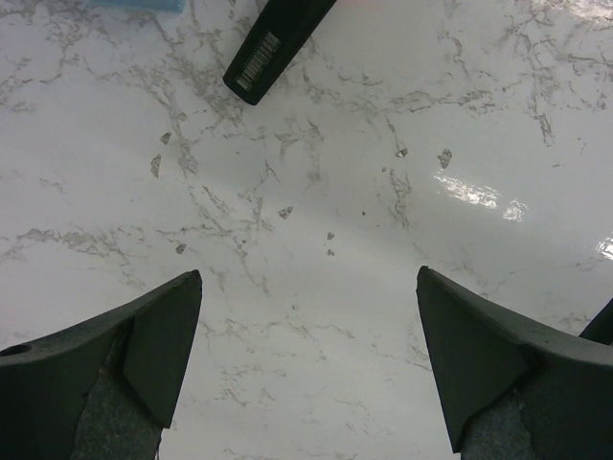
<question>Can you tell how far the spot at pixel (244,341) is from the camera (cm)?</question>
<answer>30.0 centimetres</answer>
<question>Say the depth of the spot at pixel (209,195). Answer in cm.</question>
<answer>25.2 centimetres</answer>
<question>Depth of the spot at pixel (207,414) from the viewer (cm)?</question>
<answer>34.3 centimetres</answer>
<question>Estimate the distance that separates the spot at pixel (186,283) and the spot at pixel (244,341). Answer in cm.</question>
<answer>18.2 centimetres</answer>
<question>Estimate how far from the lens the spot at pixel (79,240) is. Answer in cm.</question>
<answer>28.4 centimetres</answer>
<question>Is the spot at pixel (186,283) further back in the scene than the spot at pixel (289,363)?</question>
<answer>no</answer>
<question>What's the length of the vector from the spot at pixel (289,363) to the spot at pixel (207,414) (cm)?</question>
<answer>10.8 centimetres</answer>
